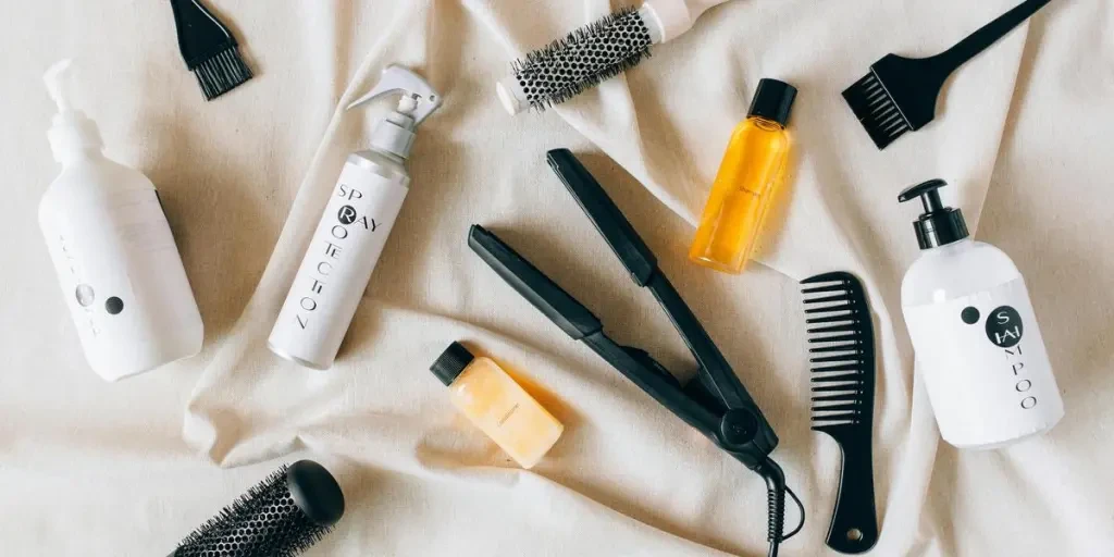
The shampoo bottle at pixel (x=112, y=251) measures 3 in across.
The depth of the spray trigger nozzle at pixel (x=410, y=93) is 30 in.
When sizing up the small orange bottle at pixel (x=746, y=182) and the shampoo bottle at pixel (x=112, y=251), the larger one is the shampoo bottle.
The range from the camera to the small orange bottle at pixel (x=746, y=182) is 30 in.
